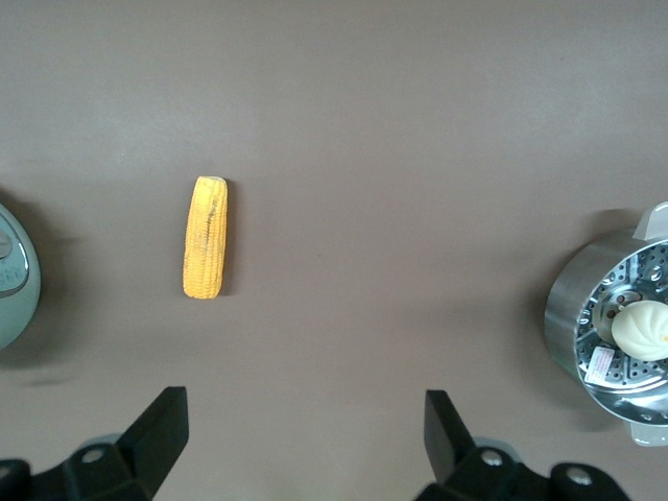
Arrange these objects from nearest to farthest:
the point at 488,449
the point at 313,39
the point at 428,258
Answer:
the point at 488,449, the point at 313,39, the point at 428,258

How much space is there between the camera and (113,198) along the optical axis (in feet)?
1.730

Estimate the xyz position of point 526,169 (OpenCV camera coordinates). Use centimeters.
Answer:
(24.1, -10.5, 51.0)

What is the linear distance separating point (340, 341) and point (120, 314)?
1.014ft

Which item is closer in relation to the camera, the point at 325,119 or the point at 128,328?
the point at 325,119

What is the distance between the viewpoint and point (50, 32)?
0.488 metres

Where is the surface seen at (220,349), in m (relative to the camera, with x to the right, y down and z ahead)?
(-0.163, 0.137, 0.567)

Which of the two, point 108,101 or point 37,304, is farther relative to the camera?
point 37,304

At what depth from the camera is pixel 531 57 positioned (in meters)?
0.484

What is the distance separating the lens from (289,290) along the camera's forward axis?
54.8 centimetres

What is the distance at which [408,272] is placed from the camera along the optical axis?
540 millimetres

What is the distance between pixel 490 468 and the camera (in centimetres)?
10.0

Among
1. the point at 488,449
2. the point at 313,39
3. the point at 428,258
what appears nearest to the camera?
the point at 488,449

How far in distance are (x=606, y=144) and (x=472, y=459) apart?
535 millimetres

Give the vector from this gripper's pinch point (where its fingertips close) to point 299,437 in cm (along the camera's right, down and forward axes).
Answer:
(-4.5, 21.4, 42.9)

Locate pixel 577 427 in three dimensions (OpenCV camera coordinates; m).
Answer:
(0.350, 0.255, 0.581)

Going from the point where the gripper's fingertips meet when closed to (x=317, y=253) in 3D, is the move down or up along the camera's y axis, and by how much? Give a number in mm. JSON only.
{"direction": "up", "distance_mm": 58}

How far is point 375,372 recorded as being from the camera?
22.44 inches

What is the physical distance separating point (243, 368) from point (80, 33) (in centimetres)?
47.6

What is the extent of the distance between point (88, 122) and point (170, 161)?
0.113m

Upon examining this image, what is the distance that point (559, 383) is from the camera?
56.8cm

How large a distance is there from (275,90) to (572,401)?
0.590 metres

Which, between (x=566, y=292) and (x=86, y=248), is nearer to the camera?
(x=566, y=292)

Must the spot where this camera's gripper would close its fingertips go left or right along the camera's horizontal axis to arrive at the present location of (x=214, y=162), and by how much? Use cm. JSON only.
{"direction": "left", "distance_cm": 14.5}

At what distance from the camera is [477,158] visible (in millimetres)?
509

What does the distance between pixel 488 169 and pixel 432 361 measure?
0.887 ft

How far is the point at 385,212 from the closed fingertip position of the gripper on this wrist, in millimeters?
385
